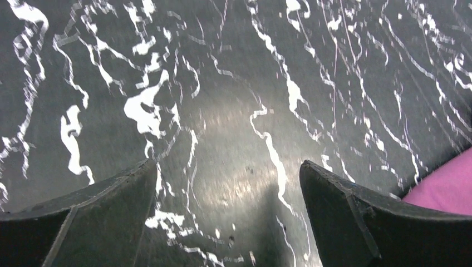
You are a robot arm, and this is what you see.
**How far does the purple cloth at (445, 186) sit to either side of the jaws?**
15.5 centimeters to the right.

